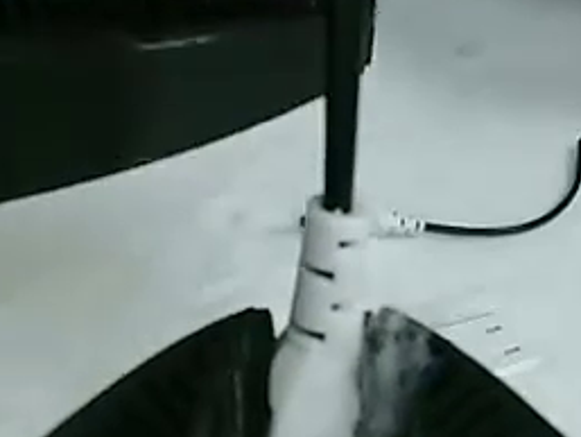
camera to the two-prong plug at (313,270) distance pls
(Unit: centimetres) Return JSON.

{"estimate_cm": 12.3}

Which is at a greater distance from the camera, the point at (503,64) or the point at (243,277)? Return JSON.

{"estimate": "point at (503,64)"}

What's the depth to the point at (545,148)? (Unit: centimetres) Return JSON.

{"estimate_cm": 49.4}

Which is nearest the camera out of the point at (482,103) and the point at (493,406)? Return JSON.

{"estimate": "point at (493,406)"}

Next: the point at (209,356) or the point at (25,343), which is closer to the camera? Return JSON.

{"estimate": "point at (209,356)"}

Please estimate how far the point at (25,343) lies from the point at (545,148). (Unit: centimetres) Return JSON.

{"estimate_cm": 26.0}

